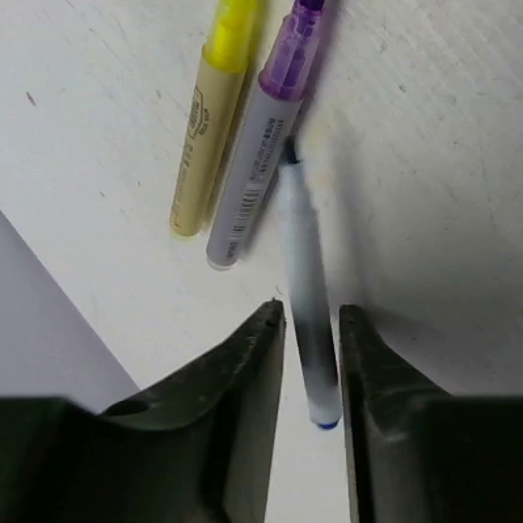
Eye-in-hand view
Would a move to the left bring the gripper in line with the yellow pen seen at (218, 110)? yes
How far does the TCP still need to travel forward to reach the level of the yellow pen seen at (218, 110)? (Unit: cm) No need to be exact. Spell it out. three centimetres
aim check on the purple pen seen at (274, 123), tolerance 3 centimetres no
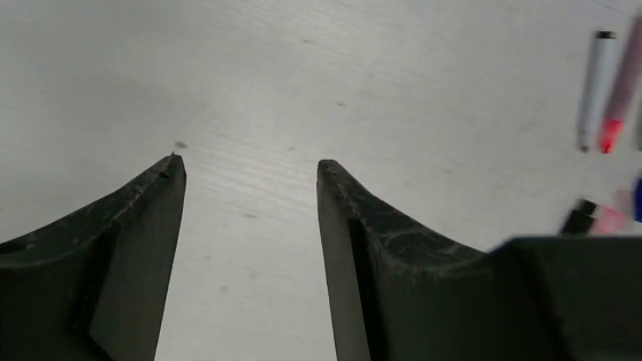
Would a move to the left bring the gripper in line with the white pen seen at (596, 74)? no
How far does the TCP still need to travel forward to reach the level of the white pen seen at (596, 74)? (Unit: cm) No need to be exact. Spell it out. fifteen centimetres
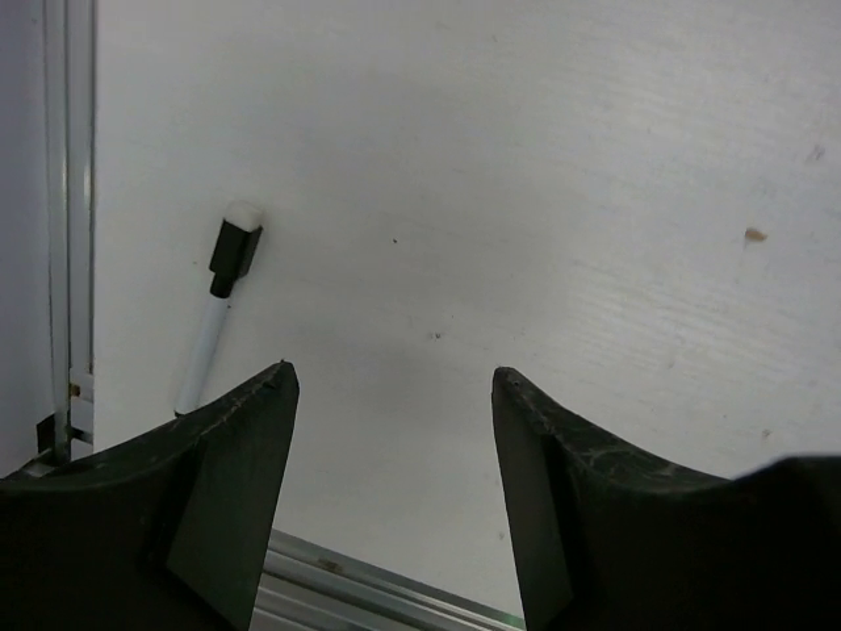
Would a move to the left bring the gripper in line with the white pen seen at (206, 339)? yes
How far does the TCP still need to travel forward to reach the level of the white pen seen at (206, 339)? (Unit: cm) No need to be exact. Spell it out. six centimetres
